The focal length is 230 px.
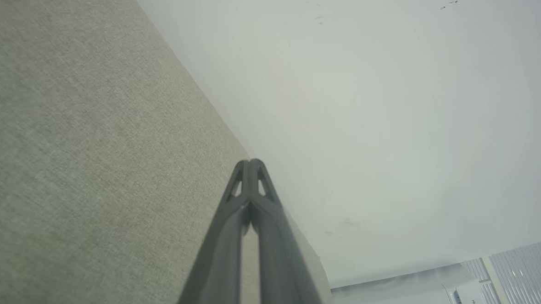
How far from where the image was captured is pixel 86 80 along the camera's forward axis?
0.179 metres

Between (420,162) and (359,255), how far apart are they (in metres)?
0.534

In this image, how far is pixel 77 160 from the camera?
15.0 centimetres

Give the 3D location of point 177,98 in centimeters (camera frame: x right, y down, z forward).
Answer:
(-12.4, -7.2, 29.5)

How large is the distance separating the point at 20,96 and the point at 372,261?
4.091 ft

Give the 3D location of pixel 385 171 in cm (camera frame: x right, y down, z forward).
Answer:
(37.2, 6.2, 74.2)

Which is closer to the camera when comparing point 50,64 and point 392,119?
point 50,64

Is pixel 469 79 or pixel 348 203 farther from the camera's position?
pixel 348 203

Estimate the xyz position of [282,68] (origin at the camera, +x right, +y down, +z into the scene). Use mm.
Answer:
(29, -206, 553)

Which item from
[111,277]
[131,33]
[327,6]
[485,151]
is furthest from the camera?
[485,151]

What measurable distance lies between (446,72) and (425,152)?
0.813 ft

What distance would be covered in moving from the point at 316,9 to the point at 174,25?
1.042 ft

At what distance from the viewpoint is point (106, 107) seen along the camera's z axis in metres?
0.187

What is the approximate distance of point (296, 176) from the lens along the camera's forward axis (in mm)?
755

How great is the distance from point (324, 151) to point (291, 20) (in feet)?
1.219

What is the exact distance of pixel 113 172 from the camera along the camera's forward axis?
170mm

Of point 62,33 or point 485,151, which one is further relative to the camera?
point 485,151

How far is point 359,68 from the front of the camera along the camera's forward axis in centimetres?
55.4

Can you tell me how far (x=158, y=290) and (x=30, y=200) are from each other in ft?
0.353

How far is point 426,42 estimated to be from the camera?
52.0cm

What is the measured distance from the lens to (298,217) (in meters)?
0.878

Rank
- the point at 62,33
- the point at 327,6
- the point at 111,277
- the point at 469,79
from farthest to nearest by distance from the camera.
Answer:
the point at 469,79 → the point at 327,6 → the point at 62,33 → the point at 111,277

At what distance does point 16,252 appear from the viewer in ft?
0.346
